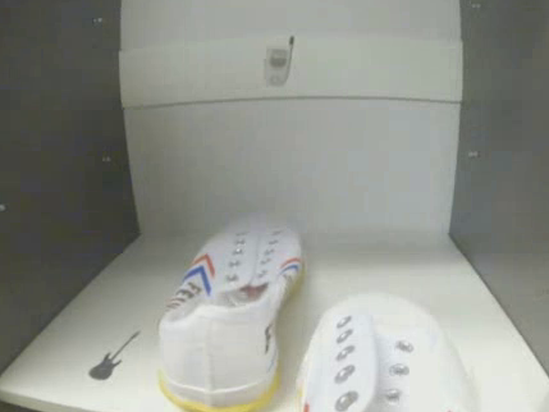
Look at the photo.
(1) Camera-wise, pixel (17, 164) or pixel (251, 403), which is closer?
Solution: pixel (251, 403)
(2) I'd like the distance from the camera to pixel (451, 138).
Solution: 389 millimeters
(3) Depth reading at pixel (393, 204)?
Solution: 421 millimeters
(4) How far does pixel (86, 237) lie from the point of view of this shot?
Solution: 348 millimeters
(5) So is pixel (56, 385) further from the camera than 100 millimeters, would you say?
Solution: yep
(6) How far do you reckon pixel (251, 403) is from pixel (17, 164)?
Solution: 235 millimeters
